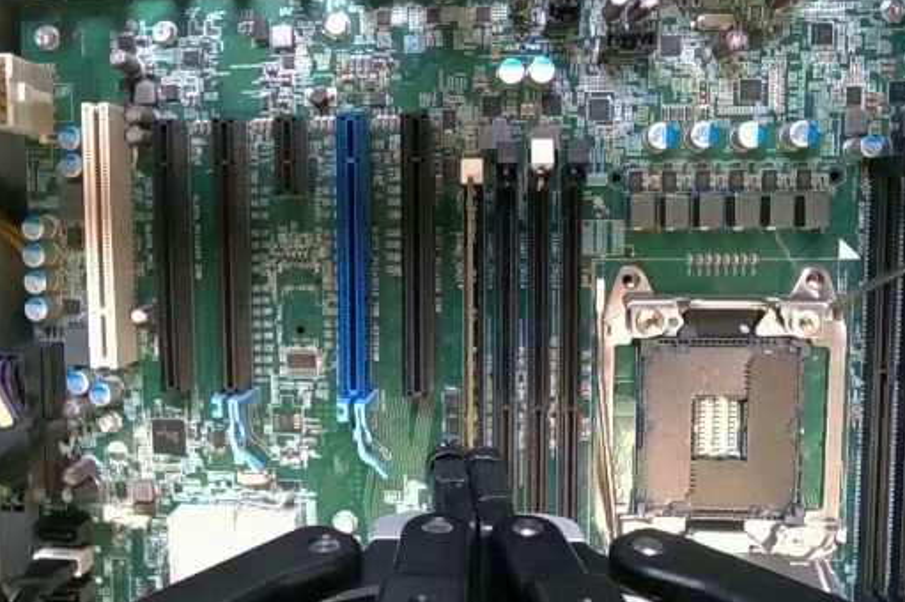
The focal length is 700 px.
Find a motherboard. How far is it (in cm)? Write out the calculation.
Location: (349, 227)
Edges: (28, 255), (867, 239)
Span in pixels = sqrt((867 - 28)^2 + (255 - 239)^2) = 839 px
Actual span ≈ 26.8 cm
Depth = focal length * actual span / span in pixels = 700 * 26.8 / 839 = 22.4 cm
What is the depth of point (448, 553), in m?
0.101
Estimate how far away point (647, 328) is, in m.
0.216
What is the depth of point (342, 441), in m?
0.233
